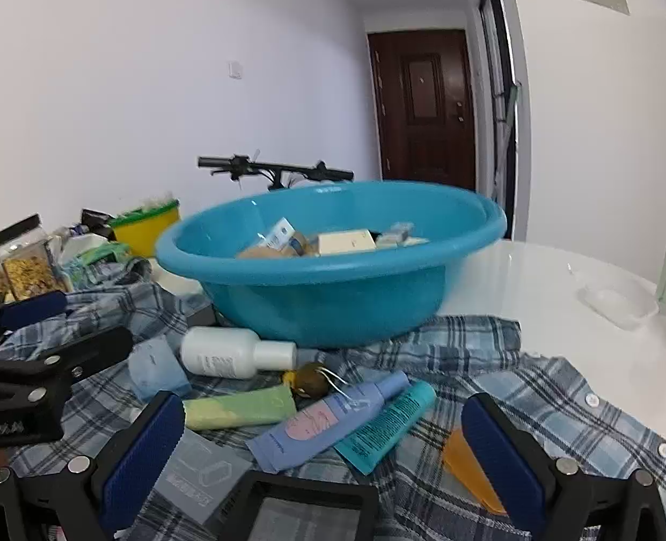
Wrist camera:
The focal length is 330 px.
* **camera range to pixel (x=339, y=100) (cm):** 256
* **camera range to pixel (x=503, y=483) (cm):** 7
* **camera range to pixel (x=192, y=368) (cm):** 23
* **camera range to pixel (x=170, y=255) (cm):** 23
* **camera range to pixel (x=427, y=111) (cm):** 355
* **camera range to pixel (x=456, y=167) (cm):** 374
